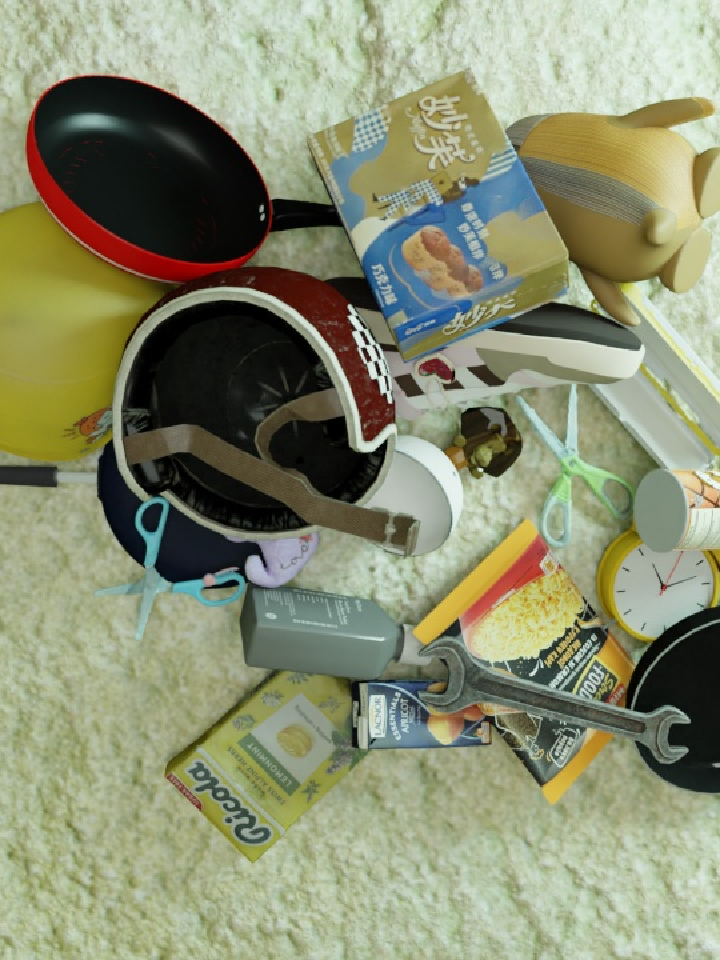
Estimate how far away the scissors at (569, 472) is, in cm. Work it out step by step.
Edges: (522, 397), (553, 547)
Real size across the line of sight ~ 14.6 cm
Size in pixels = sqrt((553 - 522)**2 + (547 - 397)**2) = 153 px
Focal length ~ 1220 px
Depth = focal length * real size / size in pixels = 1220 * 14.6 / 153 = 116.4 cm
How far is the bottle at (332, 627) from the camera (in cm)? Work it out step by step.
Edges: (239, 623), (404, 644)
Real size across the line of sight ~ 15.1 cm
Size in pixels = sqrt((404 - 239)**2 + (644 - 623)**2) = 166 px
Depth = focal length * real size / size in pixels = 1220 * 15.1 / 166 = 111.0 cm
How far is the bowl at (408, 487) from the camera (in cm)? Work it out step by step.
Edges: (454, 464), (412, 553)
Real size across the line of sight ~ 9.0 cm
Size in pixels = sqrt((454 - 412)**2 + (553 - 464)**2) = 98 px
Depth = focal length * real size / size in pixels = 1220 * 9.0 / 98 = 112.0 cm
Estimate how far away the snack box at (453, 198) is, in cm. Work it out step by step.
Edges: (394, 99), (493, 327)
Real size across the line of sight ~ 20.7 cm
Size in pixels = sqrt((493 - 394)**2 + (327 - 99)**2) = 249 px
Depth = focal length * real size / size in pixels = 1220 * 20.7 / 249 = 101.4 cm
